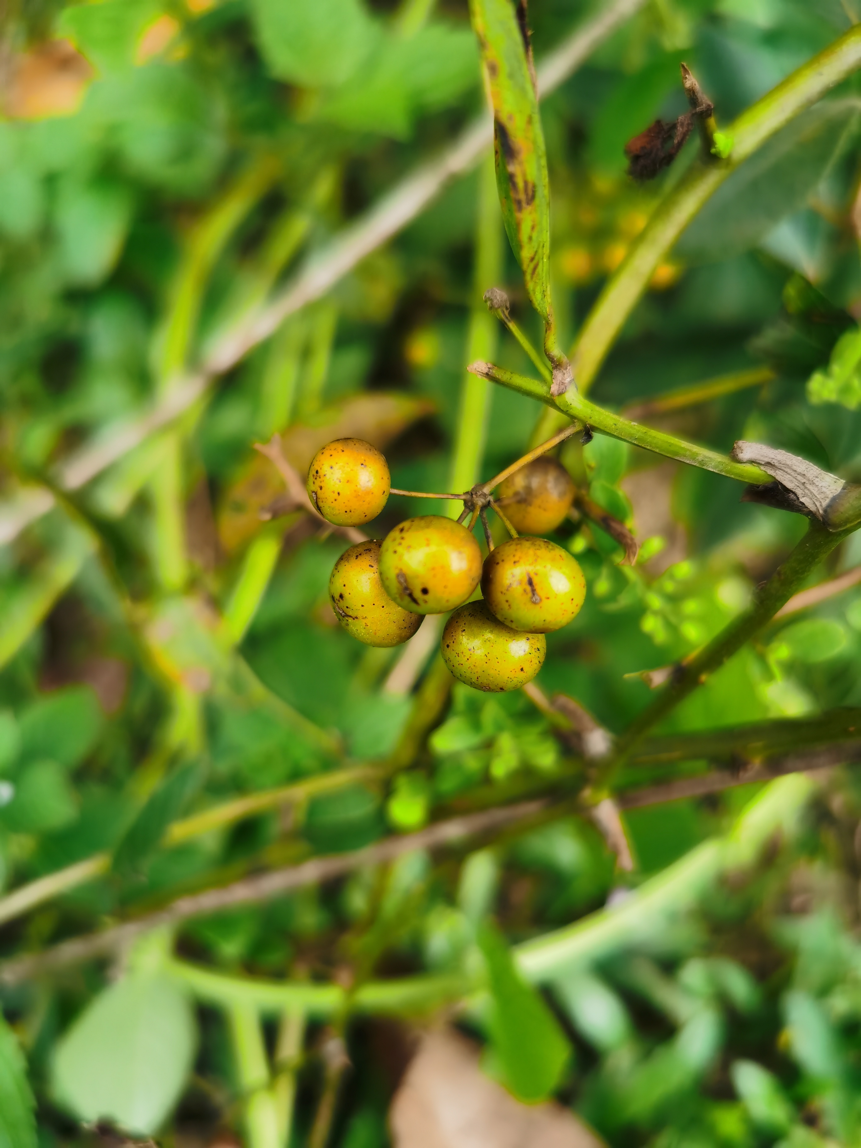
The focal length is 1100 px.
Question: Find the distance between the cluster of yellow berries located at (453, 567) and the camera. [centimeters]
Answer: 10

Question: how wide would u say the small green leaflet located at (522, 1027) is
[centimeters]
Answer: 1

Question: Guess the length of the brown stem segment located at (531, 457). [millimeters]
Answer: 12

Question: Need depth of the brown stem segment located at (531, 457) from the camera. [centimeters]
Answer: 11

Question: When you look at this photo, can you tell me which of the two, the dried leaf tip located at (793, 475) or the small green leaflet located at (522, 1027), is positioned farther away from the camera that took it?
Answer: small green leaflet

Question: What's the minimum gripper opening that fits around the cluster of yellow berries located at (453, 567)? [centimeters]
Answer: 3

